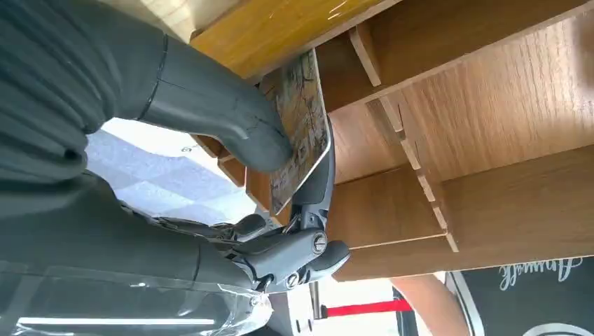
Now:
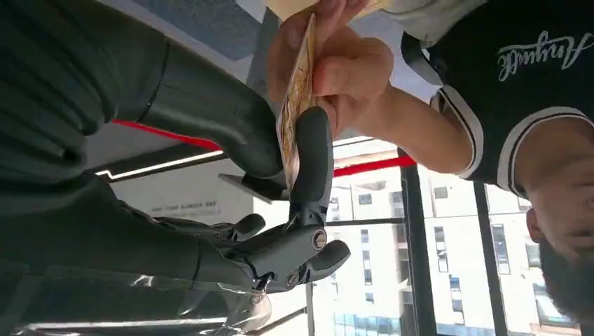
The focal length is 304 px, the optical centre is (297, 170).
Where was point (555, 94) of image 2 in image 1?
[559, 308]
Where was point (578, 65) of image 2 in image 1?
[573, 282]
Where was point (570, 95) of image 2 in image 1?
[573, 312]
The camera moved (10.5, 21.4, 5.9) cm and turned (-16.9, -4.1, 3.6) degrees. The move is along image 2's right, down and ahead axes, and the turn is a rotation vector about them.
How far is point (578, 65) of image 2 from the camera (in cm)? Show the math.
Match in image 1: (573, 282)
Lens distortion: small
With the camera's turn undone = (573, 282) rotated by (16.9, 4.1, -3.6) degrees = (602, 174)
Disparity in y = 174 − 65 = 109 px
Pixels from centre = 174 − 170 = 4 px
Depth = (focal length × move down − pixels from centre × move ahead) / disparity = (304 × 21.4 − 4 × 5.9) / 109 = (6505.6 − 23.6) / 109 = 6482 / 109 = 59.5 cm
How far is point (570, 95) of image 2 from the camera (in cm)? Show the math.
Match in image 1: (573, 312)
Lens distortion: small
With the camera's turn undone = (573, 312) rotated by (16.9, 4.1, -3.6) degrees = (596, 202)
Disparity in y = 202 − 95 = 107 px
Pixels from centre = 202 − 170 = 32 px
Depth = (focal length × move down − pixels from centre × move ahead) / disparity = (304 × 21.4 − 32 × 5.9) / 107 = (6505.6 − 188.8) / 107 = 6316.8 / 107 = 59.0 cm
